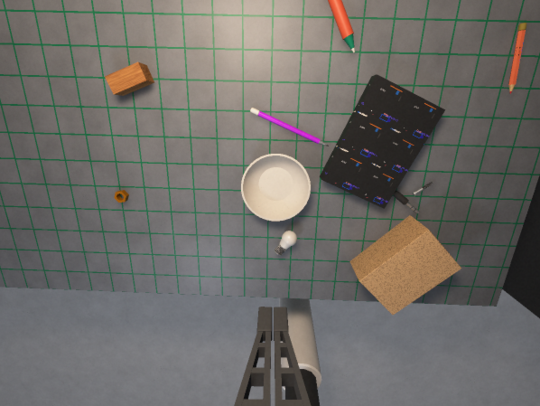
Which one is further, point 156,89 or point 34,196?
point 34,196

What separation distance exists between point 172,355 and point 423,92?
1.868 m

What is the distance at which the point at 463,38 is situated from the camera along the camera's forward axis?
15.69 inches

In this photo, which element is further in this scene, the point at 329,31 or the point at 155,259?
the point at 155,259

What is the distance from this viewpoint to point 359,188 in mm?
446

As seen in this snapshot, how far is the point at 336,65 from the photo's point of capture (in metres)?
0.416

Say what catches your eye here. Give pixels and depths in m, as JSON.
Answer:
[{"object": "bulb", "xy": [286, 241], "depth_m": 0.478}, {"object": "box", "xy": [404, 265], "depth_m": 0.440}, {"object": "pen", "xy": [287, 127], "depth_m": 0.438}, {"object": "bowl", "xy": [275, 187], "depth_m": 0.472}, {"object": "bolt", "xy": [421, 189], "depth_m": 0.462}, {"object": "marker", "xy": [340, 15], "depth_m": 0.382}]

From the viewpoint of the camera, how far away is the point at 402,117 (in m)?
0.410

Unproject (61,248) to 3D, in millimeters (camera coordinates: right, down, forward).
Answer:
(-395, 85, 528)

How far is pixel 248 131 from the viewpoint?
0.450 m

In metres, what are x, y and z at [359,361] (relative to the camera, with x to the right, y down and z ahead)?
(0.541, 0.947, 1.645)

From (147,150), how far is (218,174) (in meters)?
0.123

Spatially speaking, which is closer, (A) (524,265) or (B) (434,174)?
(B) (434,174)

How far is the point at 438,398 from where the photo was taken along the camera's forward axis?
1713 mm

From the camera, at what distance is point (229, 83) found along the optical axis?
0.429 meters

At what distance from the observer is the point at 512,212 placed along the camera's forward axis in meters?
0.474

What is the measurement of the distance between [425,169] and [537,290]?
34.7 cm

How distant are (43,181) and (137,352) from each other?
157.7 cm
